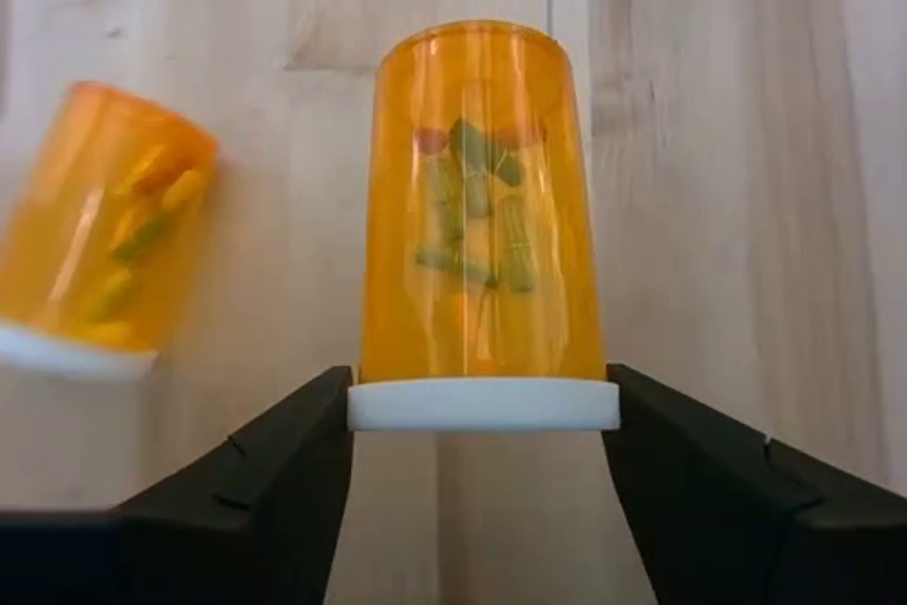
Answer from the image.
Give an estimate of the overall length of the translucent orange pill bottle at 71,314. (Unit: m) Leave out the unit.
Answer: 0.066
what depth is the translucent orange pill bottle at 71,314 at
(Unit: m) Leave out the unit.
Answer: 0.129
